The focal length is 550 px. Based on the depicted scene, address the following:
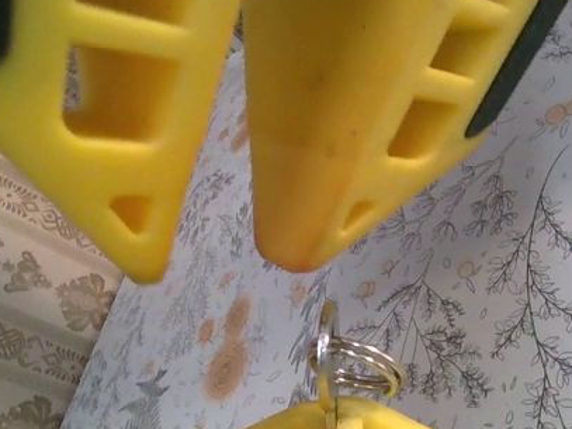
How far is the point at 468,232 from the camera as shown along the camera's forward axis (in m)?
0.279

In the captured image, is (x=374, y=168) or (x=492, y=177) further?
(x=492, y=177)

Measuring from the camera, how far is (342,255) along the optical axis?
0.351 m

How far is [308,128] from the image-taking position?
0.085 metres

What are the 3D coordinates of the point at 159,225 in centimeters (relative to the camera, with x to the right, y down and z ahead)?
(-1.5, 0.1, 6.6)

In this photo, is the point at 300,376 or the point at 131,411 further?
the point at 131,411

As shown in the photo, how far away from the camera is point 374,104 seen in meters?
0.074

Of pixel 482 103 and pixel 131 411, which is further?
pixel 131 411

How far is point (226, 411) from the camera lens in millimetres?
359

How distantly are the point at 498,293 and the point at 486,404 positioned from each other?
51mm

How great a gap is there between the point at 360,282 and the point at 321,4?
0.255 metres

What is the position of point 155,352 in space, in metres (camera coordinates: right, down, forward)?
(-0.113, 0.120, 0.483)

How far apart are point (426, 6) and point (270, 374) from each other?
0.305m

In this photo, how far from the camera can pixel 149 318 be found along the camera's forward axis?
1.744 ft

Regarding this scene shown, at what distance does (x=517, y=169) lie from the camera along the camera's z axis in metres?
0.276

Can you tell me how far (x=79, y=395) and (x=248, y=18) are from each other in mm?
552

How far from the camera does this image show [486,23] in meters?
0.071

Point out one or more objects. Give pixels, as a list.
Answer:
- small silver key (329, 377)
